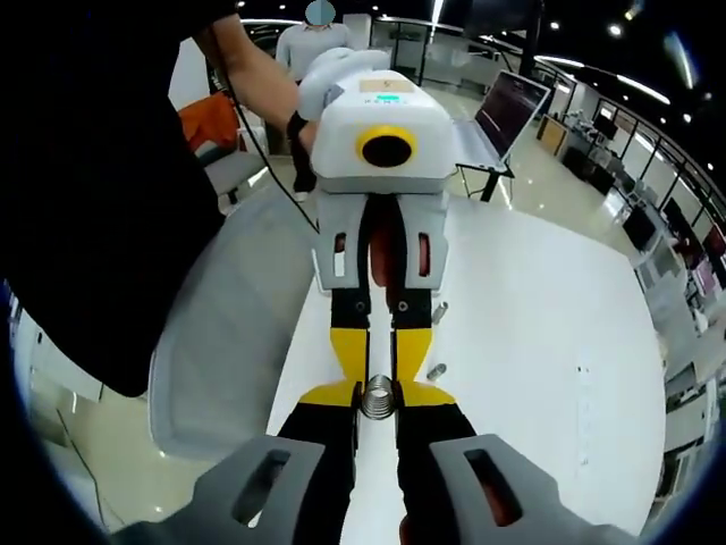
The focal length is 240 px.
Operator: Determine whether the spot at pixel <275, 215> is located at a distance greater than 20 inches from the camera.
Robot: nope
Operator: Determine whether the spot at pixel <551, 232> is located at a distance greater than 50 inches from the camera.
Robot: nope
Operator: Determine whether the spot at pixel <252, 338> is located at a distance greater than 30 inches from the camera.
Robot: nope
